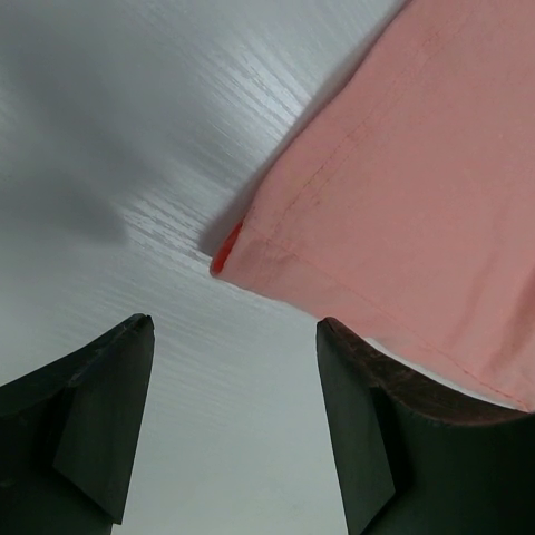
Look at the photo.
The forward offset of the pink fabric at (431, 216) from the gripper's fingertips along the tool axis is 2.9 in.
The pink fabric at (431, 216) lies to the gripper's right.
